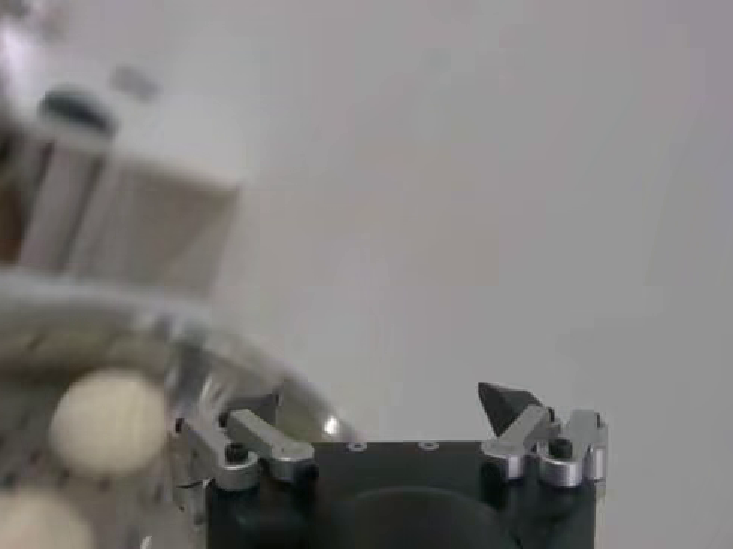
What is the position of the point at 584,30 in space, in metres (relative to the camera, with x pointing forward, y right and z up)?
(0.482, 0.211, 0.236)

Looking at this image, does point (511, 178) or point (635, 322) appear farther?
point (511, 178)

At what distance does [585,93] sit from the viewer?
0.469 meters

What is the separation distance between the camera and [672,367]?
40.0 centimetres

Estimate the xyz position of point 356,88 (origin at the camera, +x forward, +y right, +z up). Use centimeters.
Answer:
(68.7, -1.4, 25.7)

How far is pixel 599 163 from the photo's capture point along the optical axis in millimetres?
452

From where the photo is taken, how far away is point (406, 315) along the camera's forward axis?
58.5cm

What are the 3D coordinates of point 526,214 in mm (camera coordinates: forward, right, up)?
(495, 159, 60)

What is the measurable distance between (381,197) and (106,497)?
444mm

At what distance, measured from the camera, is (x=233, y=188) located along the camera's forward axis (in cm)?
88.9

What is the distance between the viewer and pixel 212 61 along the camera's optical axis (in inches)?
39.11

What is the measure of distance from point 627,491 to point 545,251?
21.9cm

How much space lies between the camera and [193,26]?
1.074 m

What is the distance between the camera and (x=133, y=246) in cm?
116.6

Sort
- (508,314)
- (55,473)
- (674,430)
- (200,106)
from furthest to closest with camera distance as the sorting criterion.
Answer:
(200,106) > (508,314) > (674,430) > (55,473)

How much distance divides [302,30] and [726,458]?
0.773 m

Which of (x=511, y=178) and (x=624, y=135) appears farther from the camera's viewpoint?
(x=511, y=178)

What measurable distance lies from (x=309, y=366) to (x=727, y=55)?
1.838ft

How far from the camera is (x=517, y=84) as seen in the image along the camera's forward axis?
51.5 centimetres

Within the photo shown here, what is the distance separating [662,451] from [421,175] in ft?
1.204

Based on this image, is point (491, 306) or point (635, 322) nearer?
point (635, 322)

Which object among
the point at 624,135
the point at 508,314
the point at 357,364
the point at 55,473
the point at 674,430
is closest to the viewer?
the point at 55,473

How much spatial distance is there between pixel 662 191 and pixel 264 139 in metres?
0.613
